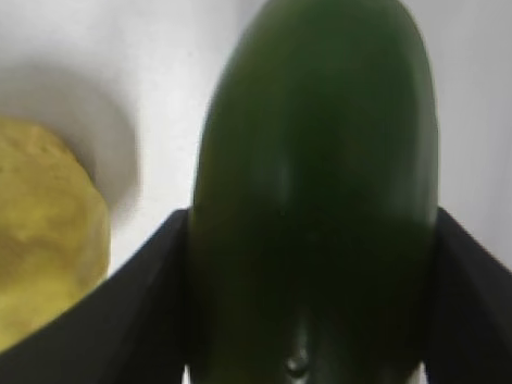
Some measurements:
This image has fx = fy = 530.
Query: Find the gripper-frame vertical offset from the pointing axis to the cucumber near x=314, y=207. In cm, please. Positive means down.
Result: -2.6
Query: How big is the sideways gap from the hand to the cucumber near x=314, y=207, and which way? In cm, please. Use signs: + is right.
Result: +0.1
